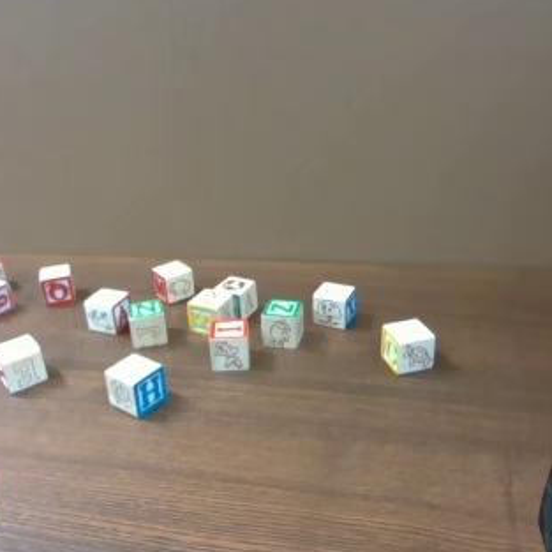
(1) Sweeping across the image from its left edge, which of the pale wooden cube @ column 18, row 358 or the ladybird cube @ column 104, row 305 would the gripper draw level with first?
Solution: The pale wooden cube.
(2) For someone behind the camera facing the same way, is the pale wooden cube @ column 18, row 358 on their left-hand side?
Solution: Yes.
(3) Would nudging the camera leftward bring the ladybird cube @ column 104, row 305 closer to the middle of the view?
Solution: Yes.
